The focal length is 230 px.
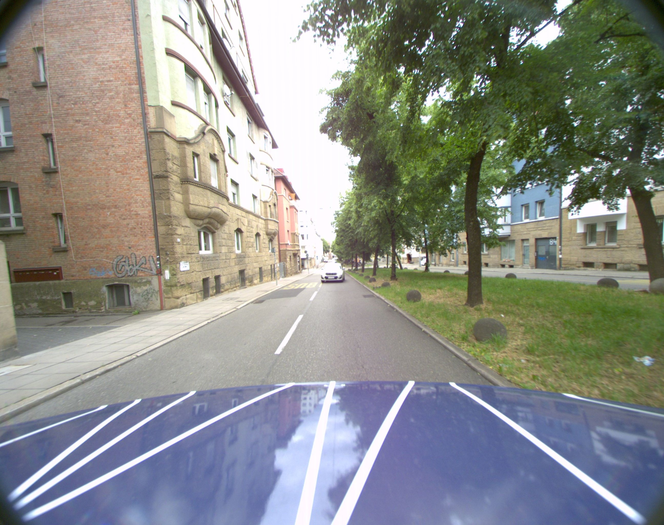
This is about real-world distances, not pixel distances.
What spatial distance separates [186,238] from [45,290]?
567cm

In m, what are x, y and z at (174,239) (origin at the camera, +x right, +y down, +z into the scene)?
(-6.43, -1.03, 9.45)

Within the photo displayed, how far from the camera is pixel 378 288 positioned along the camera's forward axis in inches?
505

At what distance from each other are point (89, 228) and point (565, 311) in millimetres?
15532

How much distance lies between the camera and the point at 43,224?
930 cm

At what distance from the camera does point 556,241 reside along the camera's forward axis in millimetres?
19581

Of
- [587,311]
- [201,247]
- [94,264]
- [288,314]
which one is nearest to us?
[587,311]

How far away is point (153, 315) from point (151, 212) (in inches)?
160

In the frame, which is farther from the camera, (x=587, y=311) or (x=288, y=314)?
(x=288, y=314)

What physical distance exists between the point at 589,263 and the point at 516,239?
22.5 feet

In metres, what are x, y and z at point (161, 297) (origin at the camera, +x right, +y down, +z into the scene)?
(-6.91, 1.29, 9.40)

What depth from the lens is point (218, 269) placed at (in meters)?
12.8

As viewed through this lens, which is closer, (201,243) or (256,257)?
(201,243)

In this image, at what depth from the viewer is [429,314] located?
6.30 m

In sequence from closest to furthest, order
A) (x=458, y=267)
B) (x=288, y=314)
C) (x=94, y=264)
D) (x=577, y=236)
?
(x=288, y=314) → (x=94, y=264) → (x=577, y=236) → (x=458, y=267)

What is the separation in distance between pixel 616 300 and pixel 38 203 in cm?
1945

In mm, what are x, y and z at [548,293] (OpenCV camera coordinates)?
(6648, 883, 7214)

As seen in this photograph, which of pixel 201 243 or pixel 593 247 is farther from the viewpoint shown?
pixel 593 247

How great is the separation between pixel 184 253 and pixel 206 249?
9.41 feet

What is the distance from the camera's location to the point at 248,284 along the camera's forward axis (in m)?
17.1

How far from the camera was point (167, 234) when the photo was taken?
30.1 ft

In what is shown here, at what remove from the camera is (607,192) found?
243 inches

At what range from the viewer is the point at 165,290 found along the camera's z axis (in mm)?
9341
